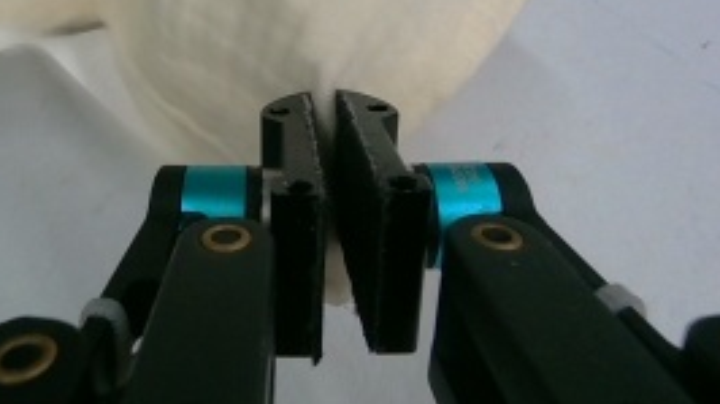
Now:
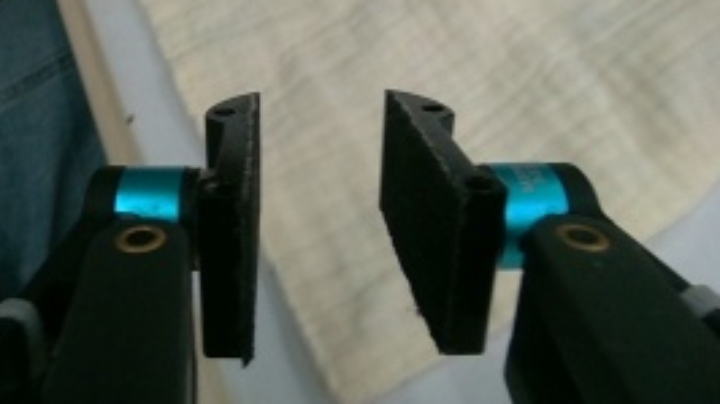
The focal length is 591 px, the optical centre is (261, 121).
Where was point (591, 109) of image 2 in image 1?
hidden
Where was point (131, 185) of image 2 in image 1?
on the gripper
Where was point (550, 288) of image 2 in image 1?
on the gripper
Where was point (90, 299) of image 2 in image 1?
on the gripper
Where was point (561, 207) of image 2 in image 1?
on the gripper
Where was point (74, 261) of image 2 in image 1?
on the gripper
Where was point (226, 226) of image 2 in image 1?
on the gripper
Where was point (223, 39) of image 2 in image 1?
out of view
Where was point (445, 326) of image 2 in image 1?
on the gripper
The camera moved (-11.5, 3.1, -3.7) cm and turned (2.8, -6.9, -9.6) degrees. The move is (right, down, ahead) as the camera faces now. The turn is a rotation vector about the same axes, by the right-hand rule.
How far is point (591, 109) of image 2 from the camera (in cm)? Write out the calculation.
Match in image 1: hidden, so can't triangulate
Depth by eye ≈ 21.0 cm
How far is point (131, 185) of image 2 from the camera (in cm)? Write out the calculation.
Match in image 1: it moves with the camera, so can't triangulate
Depth by eye ≈ 8.0 cm
